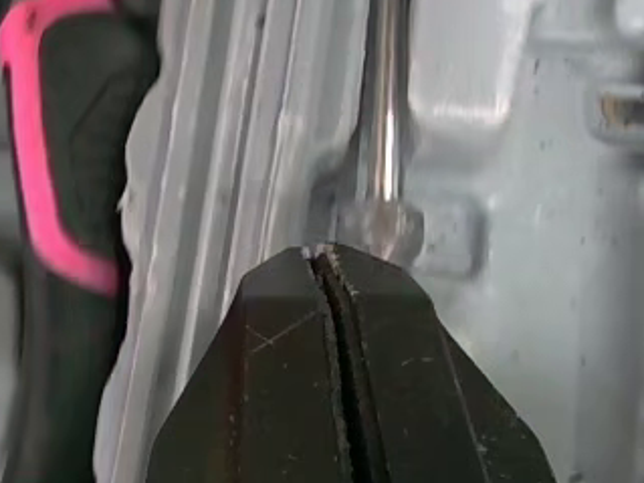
Along the viewing direction, how far away is the spot at pixel (426, 479)?
~0.062 meters.

Camera-to-spot at pixel (152, 245) range?
~0.105 meters.

I'd like the distance from the camera to the screwdriver shaft located at (382, 31).
~0.120 meters.

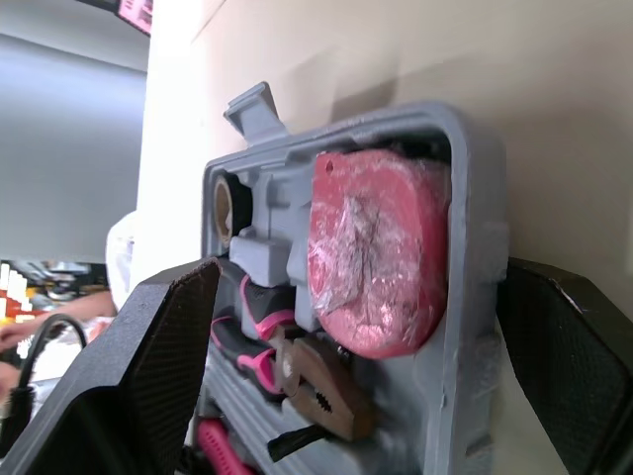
Along the viewing direction, how far away is the pink tape measure located at (377, 257)?
~0.091 meters.

Camera-to-spot at pixel (534, 117) range?
~0.090 meters.

I'd like the distance from the camera to the spot at pixel (178, 271).
~0.086 meters.

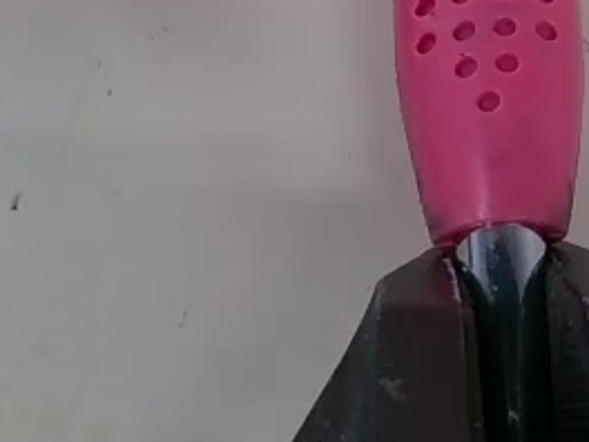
Along the viewing direction, how far away is the spot at pixel (108, 405)?
~0.096 meters.

Camera-to-pink-handled hammer located at (489, 1) range?
~0.096 meters.

I'd like the distance from the camera to the spot at pixel (12, 233).
~0.104 meters.

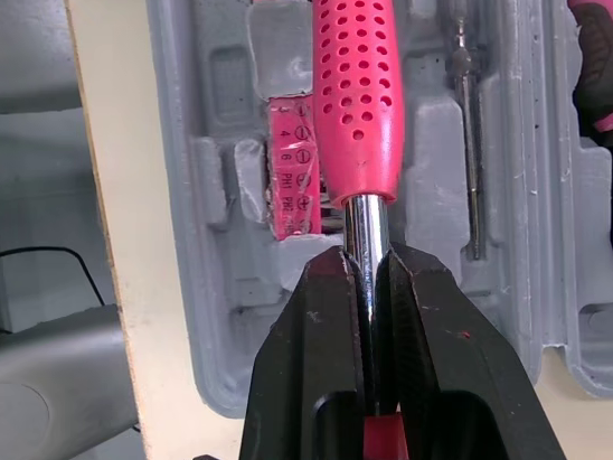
Along the viewing direction, how far away is the spot at pixel (122, 68)?
~0.163 meters.

Camera-to-pink-handled hammer located at (355, 78) range?
~0.096 meters.

I'd like the distance from the camera to the spot at pixel (446, 228).
~0.137 meters.

